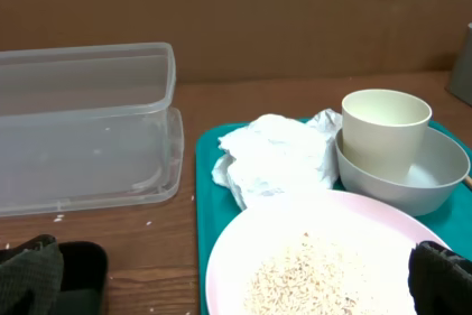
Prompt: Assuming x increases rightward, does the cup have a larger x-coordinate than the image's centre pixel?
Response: yes

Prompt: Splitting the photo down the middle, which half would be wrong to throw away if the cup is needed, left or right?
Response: right

